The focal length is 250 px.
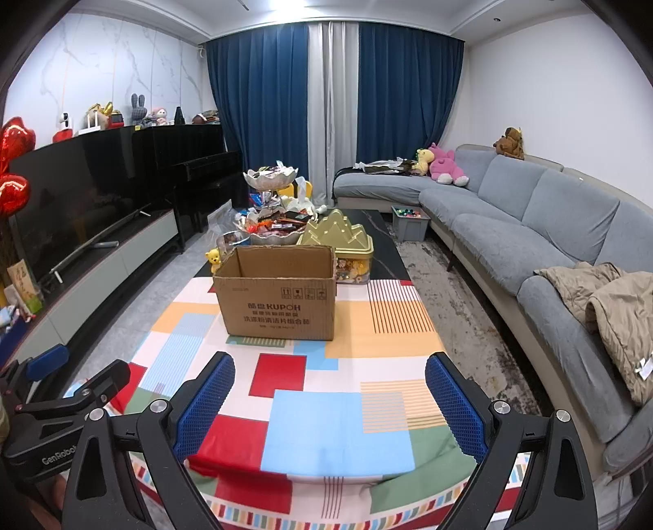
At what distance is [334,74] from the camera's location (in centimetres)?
207.7

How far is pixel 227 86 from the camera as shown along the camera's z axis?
2.093m

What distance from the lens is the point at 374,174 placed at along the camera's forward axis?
2158 millimetres

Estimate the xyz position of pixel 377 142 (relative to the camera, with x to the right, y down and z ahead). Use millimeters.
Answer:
(534, -1569, 2524)

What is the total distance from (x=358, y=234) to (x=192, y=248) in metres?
1.800

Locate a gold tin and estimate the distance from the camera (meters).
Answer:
[347,245], 0.645 meters

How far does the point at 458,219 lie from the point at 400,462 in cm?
132.8

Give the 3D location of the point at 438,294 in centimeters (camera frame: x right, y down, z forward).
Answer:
(60.2, 7.5, 131.8)

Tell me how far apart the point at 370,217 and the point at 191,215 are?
174.2cm

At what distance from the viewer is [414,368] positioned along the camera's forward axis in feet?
1.465

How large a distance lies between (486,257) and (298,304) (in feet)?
3.071

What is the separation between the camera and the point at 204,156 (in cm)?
222.1

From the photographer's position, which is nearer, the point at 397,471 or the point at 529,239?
the point at 397,471

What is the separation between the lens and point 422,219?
181.6 cm

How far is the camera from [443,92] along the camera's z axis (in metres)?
2.088

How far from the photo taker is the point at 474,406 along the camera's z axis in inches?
2.86

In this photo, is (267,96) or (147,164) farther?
(267,96)
